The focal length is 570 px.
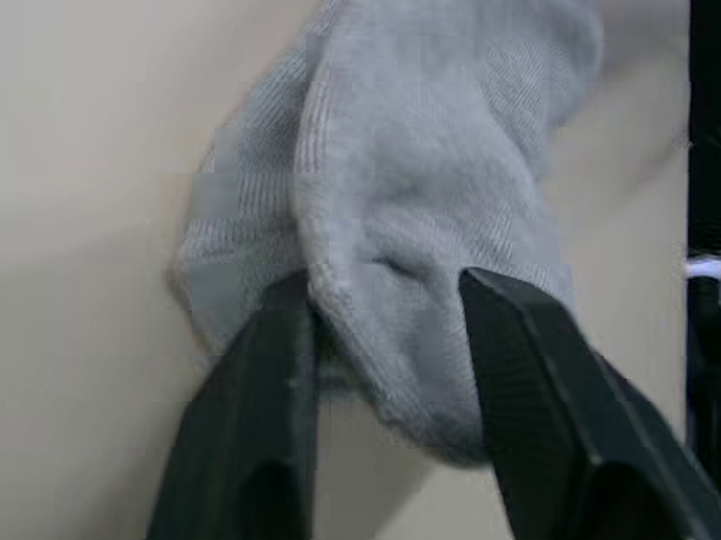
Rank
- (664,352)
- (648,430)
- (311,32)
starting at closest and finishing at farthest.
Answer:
(648,430) → (311,32) → (664,352)

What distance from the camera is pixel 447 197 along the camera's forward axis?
12.1 cm

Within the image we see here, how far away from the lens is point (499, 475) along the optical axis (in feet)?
0.260

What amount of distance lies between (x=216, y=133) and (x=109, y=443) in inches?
2.31

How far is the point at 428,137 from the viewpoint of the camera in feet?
0.386

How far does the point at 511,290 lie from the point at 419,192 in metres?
0.042

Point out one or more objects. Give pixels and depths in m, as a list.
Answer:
- socks [422, 207]: 0.118 m

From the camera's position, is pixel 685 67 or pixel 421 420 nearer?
pixel 421 420

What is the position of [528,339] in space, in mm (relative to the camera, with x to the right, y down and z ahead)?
(21, 8, 71)

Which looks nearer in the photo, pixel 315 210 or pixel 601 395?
pixel 601 395

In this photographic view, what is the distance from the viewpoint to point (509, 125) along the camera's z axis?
147 millimetres

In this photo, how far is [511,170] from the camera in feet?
0.435

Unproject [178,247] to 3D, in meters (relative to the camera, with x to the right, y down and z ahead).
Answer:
(-0.033, -0.004, 0.100)

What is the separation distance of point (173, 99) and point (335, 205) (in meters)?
0.042

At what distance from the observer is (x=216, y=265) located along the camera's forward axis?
0.097m

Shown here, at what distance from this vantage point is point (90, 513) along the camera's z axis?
0.087 metres

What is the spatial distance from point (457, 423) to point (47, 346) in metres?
0.066

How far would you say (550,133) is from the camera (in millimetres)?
195
